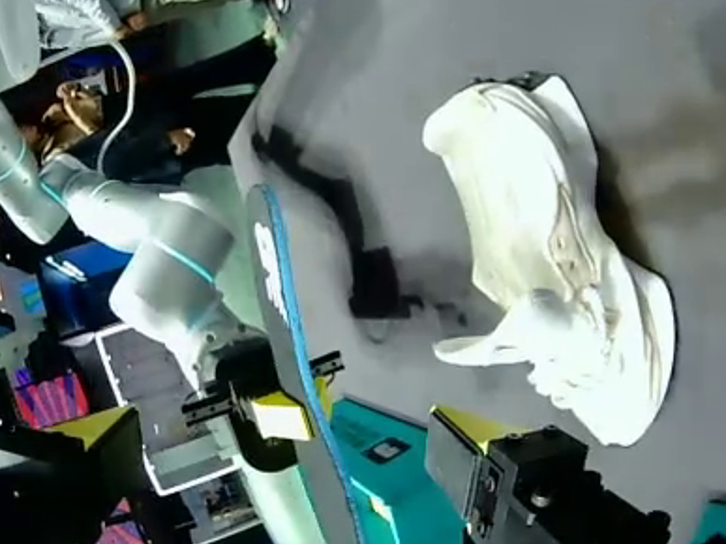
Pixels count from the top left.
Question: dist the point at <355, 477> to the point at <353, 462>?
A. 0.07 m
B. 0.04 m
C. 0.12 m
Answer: B. 0.04 m

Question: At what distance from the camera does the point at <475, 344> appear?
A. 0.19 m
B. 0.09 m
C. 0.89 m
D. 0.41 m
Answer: A. 0.19 m

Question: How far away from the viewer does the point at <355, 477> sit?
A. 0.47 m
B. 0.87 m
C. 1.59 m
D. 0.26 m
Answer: A. 0.47 m

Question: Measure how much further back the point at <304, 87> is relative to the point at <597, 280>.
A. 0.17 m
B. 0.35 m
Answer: B. 0.35 m

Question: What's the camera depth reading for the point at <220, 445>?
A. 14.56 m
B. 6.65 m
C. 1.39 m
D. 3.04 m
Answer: B. 6.65 m

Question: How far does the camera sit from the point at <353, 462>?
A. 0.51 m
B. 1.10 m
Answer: A. 0.51 m

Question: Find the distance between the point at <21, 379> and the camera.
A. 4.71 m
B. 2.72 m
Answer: A. 4.71 m

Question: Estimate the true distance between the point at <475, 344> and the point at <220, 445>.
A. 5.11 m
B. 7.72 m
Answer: B. 7.72 m

